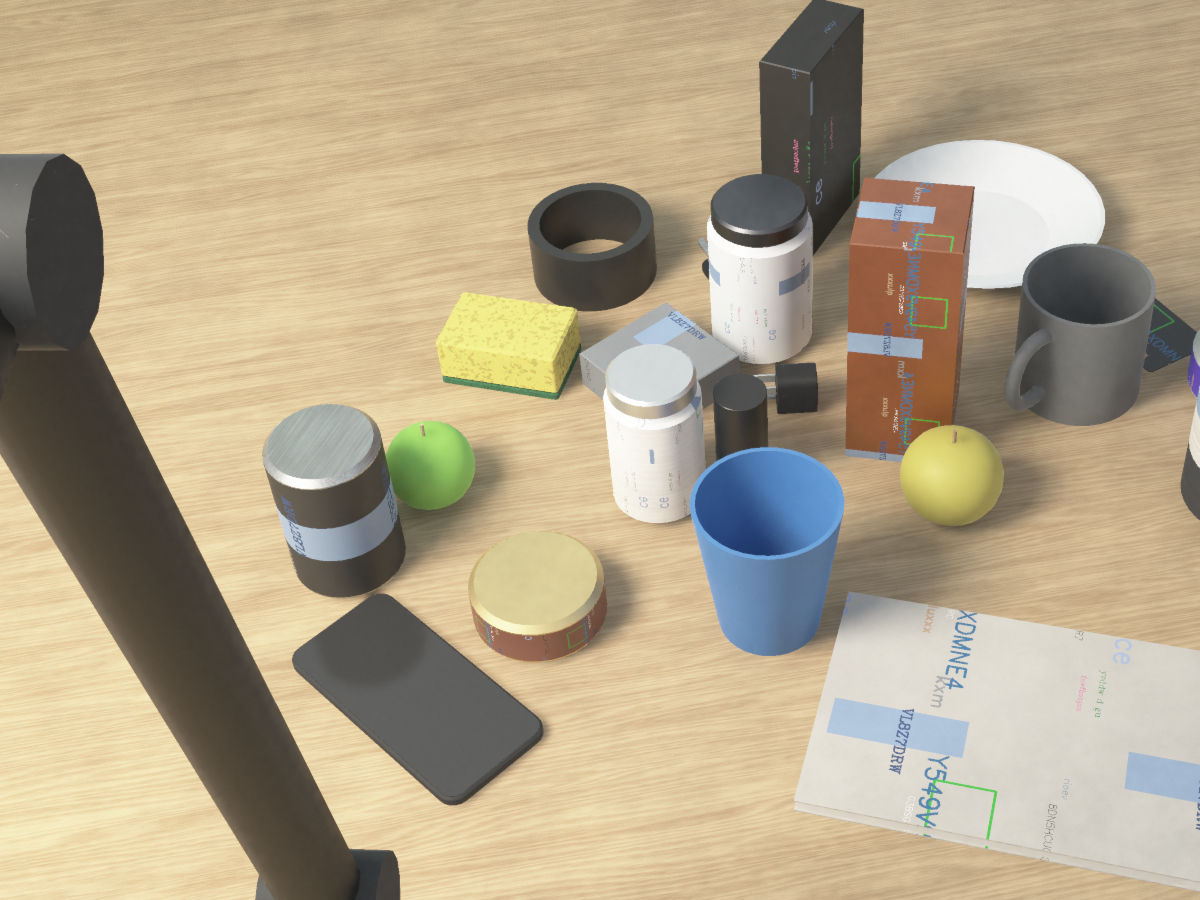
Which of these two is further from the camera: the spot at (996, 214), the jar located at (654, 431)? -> the spot at (996, 214)
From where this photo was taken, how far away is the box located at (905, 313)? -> 1.16 m
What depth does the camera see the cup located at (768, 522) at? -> 1.16 m
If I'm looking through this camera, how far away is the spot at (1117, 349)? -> 1.22 m
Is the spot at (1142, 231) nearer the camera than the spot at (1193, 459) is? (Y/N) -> N
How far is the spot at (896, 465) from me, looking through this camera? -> 1.25 m
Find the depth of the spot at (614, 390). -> 1.16 m
